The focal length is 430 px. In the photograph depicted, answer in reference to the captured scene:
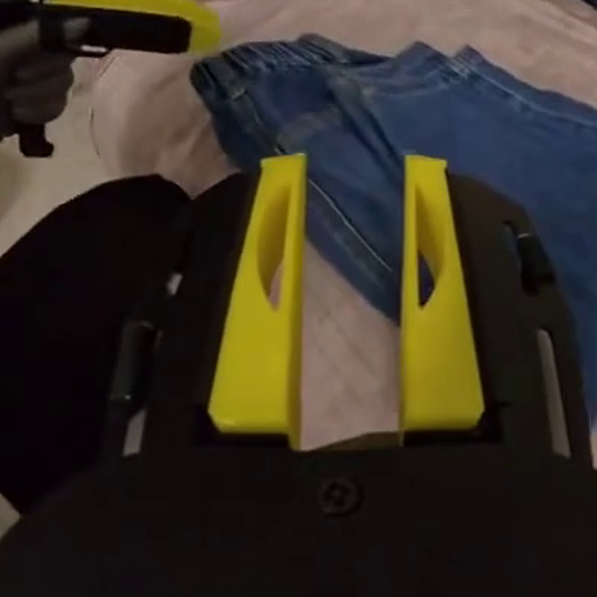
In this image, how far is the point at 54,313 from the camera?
1.089 ft

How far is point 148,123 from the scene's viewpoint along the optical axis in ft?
1.743

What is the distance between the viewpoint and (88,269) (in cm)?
34.5

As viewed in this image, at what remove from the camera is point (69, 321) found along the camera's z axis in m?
0.329

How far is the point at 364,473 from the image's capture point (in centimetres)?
5.7

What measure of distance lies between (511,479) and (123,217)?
0.373 m

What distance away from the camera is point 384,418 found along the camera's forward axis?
1.098ft

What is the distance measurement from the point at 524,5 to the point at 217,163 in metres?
0.553

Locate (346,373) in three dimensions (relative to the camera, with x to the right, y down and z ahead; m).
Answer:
(0.037, 0.062, 0.356)

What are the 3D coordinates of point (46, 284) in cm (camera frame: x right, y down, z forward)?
(-21.3, 0.1, 34.3)

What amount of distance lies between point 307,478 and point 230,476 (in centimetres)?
1.0

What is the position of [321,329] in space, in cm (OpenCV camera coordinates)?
(1.9, 2.7, 37.5)

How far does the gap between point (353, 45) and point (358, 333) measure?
1.354ft

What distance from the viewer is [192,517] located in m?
0.056

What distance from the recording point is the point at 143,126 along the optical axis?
1.743 feet

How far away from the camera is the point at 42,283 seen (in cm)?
34.4

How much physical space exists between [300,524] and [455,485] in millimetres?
20

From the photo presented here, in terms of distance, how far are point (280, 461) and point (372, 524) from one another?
0.015 m
